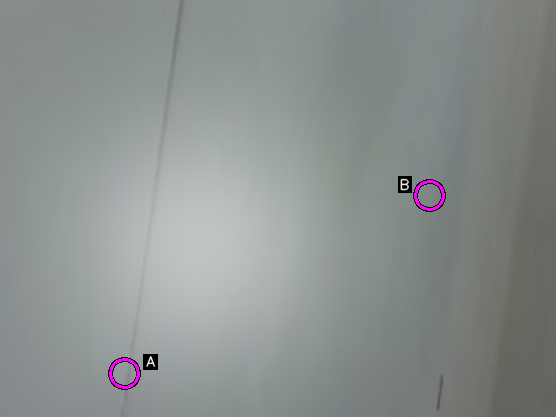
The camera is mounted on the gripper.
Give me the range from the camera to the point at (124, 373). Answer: approximately 599 millimeters
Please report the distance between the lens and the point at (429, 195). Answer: approximately 1122 millimeters
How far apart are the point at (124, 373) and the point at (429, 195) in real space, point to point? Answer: approximately 585 millimeters
